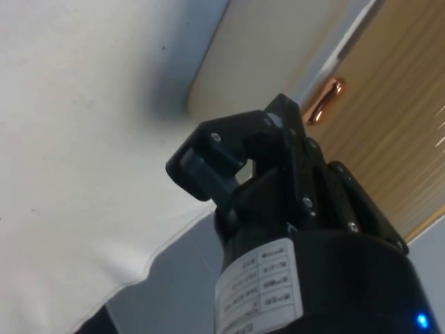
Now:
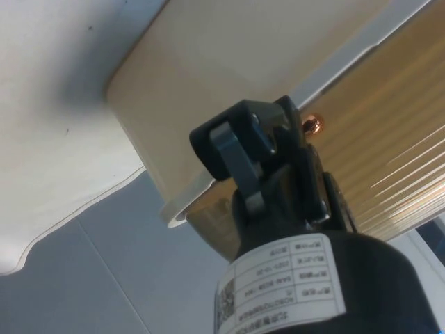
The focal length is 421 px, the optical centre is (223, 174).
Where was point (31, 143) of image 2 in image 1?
[135, 151]
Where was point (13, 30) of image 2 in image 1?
[107, 54]
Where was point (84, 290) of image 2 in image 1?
[214, 324]
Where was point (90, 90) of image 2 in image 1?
[173, 103]
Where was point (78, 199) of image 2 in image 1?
[184, 210]
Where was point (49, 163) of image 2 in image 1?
[153, 170]
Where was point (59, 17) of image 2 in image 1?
[137, 41]
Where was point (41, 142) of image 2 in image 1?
[143, 150]
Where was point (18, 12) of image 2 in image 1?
[108, 39]
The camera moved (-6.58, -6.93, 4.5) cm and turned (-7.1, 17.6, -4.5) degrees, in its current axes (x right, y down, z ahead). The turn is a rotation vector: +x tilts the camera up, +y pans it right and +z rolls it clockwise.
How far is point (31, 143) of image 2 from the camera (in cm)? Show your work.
Same point in image 1: (135, 151)
Lens distortion: small
With the camera's turn undone = (135, 151) rotated by (7.1, -17.6, 4.5) degrees = (-12, 78)
Shift in y = 78 - 143 = -65 px
Pixels from centre = 78 - 174 = -96 px
Depth = (focal length * move down - pixels from centre * move ahead) / shift = (421 * (-6.93) - (-96) * 4.5) / (-65) = (-2917.53 - (-432)) / (-65) = -2485.53 / (-65) = 38.2 cm
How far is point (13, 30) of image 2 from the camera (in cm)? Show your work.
Same point in image 1: (107, 54)
Lens distortion: small
With the camera's turn undone = (107, 54) rotated by (7.1, -17.6, 4.5) degrees = (-46, -45)
Shift in y = -45 - 30 = -75 px
Pixels from centre = -45 - 174 = -219 px
Depth = (focal length * move down - pixels from centre * move ahead) / shift = (421 * (-6.93) - (-219) * 4.5) / (-75) = (-2917.53 - (-985.5)) / (-75) = -1932.03 / (-75) = 25.8 cm
